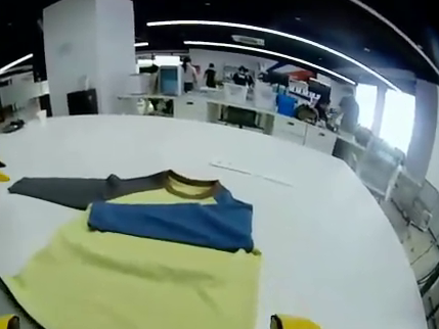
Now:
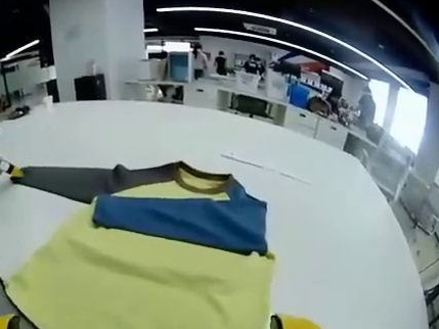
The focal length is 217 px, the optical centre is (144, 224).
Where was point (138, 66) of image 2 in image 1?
[129, 81]
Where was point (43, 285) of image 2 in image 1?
[42, 284]
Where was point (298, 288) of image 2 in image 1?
[286, 281]
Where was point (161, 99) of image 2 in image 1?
[151, 113]
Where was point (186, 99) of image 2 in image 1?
[176, 112]
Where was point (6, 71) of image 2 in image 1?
[0, 84]
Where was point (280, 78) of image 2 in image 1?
[269, 88]
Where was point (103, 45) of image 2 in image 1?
[95, 60]
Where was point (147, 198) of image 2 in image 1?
[139, 204]
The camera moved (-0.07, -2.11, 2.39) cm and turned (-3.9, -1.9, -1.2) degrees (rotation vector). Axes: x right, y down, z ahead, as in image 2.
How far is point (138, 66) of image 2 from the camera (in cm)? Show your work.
Same point in image 1: (129, 81)
Lens distortion: too large to triangulate
Depth ~ 219.5 cm
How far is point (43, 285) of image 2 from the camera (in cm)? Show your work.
Same point in image 1: (42, 284)
Lens distortion: too large to triangulate
Depth ~ 28.5 cm
